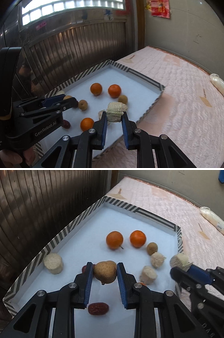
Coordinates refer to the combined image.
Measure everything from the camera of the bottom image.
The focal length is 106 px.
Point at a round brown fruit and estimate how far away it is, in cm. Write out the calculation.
Pixel: (105, 272)
Edge pixels: (104, 261), (104, 284)
Span in pixels = 284 - 261 = 23 px
True span ≈ 2.6 cm
Depth = focal length · true span / span in pixels = 106 · 2.6 / 23 = 12.0 cm
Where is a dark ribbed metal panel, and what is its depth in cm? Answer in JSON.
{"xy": [28, 197], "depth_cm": 20.9}
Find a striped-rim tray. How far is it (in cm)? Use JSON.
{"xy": [64, 233], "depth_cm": 18.3}
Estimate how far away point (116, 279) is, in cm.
16.2
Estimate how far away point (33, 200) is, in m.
0.23
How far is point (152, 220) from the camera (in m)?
0.25
